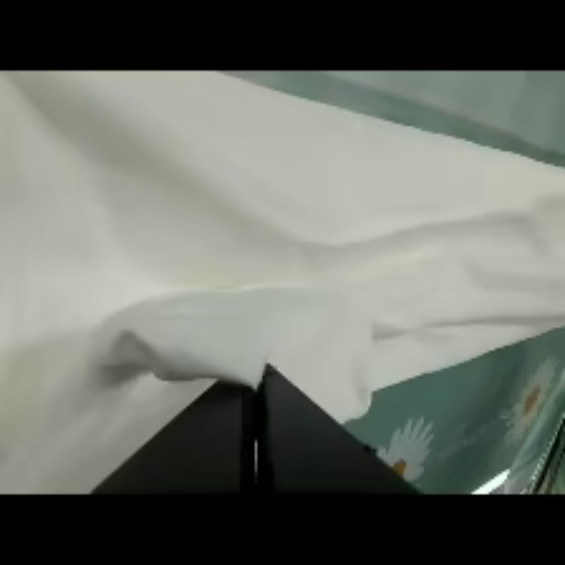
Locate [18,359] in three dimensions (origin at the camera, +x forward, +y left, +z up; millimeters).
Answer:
(225, 91, -25)

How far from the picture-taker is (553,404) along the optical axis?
79.8 centimetres

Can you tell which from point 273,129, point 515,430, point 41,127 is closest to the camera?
point 41,127

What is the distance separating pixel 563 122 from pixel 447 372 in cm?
22.3

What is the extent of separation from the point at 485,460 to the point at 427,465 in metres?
0.157

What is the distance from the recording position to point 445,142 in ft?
1.204

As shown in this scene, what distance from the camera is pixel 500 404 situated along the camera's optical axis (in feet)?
2.129

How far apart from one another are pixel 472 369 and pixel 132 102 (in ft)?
1.428

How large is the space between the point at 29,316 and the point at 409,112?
232 millimetres

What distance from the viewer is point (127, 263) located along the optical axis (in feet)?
0.807

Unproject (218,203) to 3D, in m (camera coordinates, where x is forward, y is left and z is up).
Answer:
(0.259, 0.019, 0.038)

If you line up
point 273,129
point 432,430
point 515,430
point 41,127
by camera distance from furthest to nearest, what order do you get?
point 515,430, point 432,430, point 273,129, point 41,127

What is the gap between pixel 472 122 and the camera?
0.390 metres

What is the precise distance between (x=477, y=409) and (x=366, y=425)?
0.689 feet

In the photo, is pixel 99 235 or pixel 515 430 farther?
pixel 515 430

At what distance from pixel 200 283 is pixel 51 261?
72 mm

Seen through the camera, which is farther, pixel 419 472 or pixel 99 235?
pixel 419 472

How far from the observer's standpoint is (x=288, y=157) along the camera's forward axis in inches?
11.15

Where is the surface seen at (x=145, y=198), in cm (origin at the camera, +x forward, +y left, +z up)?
(24.0, 4.7, 3.7)

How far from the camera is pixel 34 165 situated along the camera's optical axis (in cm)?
20.7

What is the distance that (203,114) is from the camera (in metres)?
0.240

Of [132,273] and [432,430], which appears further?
[432,430]

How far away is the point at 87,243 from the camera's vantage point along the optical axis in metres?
0.231
